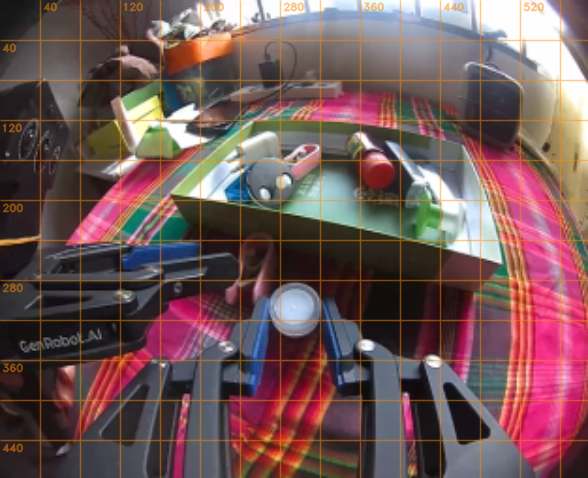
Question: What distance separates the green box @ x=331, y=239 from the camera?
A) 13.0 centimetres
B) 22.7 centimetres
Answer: A

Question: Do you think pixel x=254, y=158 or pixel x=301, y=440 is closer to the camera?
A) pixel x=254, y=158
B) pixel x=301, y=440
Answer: B

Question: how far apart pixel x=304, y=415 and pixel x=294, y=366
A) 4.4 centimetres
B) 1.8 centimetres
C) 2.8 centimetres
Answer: C

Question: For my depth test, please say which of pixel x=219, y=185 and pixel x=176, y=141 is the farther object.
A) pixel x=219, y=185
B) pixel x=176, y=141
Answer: B

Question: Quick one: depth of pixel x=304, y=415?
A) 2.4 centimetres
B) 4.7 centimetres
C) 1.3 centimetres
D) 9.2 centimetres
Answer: D

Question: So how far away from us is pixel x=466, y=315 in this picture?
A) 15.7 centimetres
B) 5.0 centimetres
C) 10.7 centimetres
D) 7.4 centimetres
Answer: C

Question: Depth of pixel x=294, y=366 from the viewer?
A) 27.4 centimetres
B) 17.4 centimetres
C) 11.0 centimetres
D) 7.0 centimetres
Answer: C

